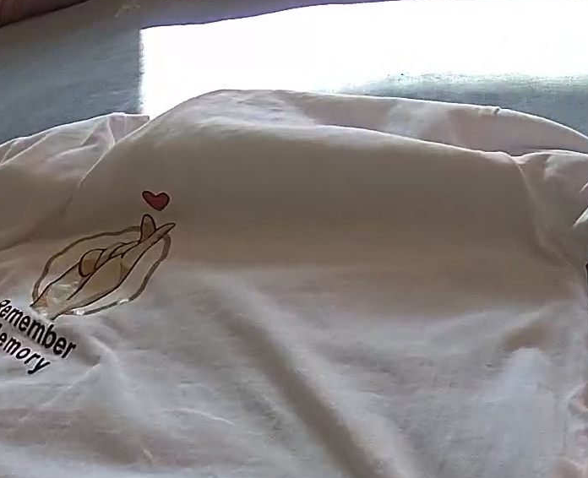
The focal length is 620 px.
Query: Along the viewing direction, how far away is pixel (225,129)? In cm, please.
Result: 32.3 centimeters
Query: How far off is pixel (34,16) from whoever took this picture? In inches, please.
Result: 40.5 inches
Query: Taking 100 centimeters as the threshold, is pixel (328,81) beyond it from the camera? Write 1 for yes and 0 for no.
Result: 0
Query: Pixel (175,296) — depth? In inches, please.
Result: 11.1 inches
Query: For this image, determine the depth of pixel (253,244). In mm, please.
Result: 299 millimeters
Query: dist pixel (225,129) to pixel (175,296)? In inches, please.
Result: 3.7 inches
